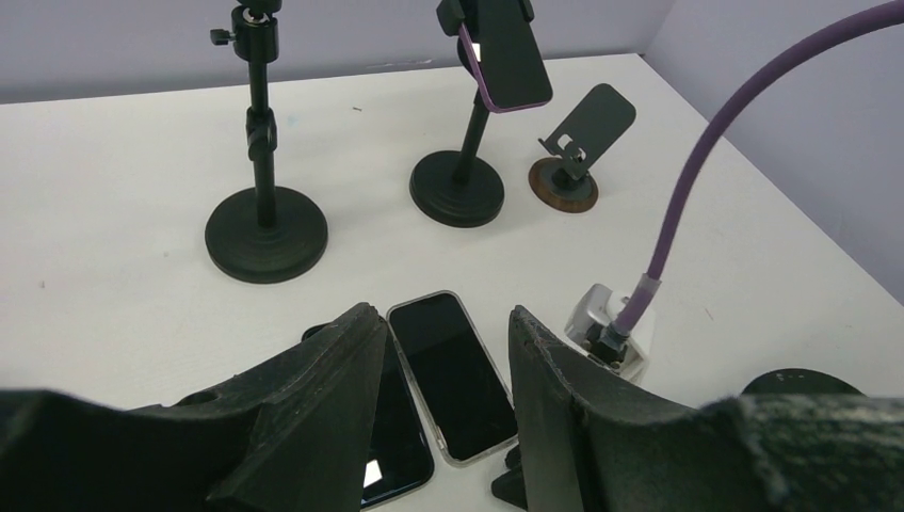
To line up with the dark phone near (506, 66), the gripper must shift right.
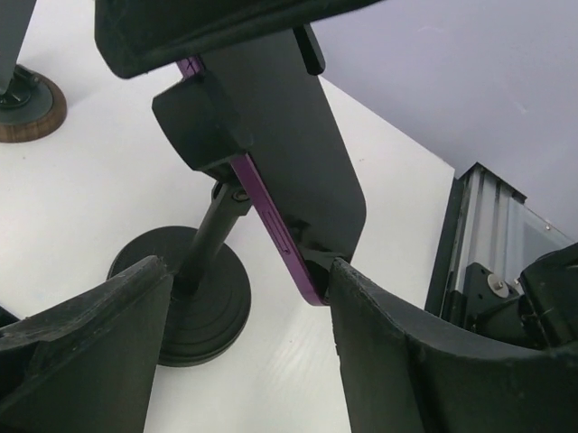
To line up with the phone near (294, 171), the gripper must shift right.
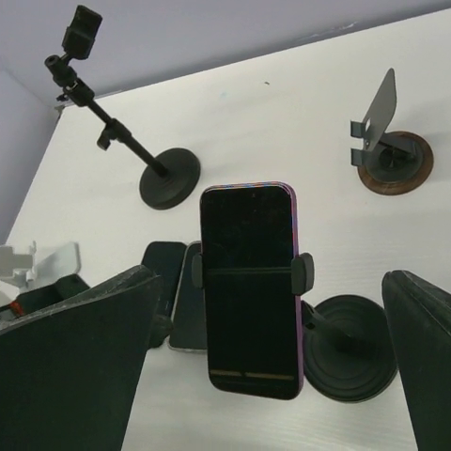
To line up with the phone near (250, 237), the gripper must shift left.
